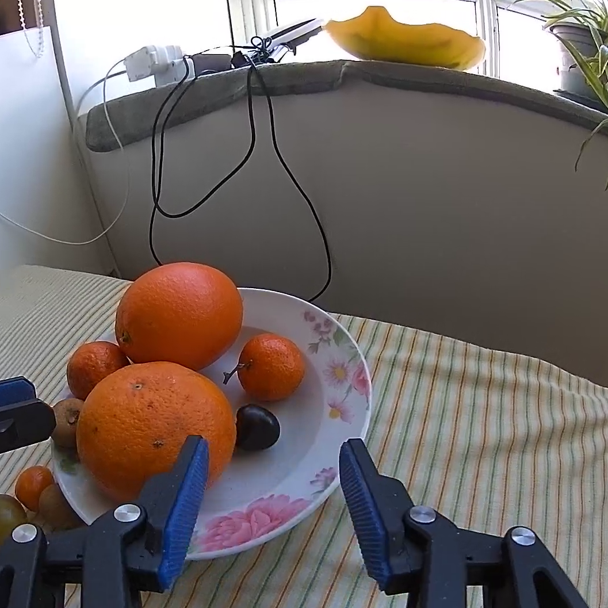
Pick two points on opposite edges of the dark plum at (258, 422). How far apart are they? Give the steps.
Real span ~ 2.2 cm
Opposite edges: (258, 406), (258, 451)
Span in the image = 451 - 406 = 45 px
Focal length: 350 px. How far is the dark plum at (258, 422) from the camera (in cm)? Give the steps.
Distance = focal length * real span / span in the image = 350 * 2.2 / 45 = 17.1 cm
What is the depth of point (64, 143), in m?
0.437
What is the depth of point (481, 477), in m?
0.154
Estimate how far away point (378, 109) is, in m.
0.283
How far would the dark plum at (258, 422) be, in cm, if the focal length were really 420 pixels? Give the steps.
Distance = focal length * real span / span in the image = 420 * 2.2 / 45 = 20.5 cm
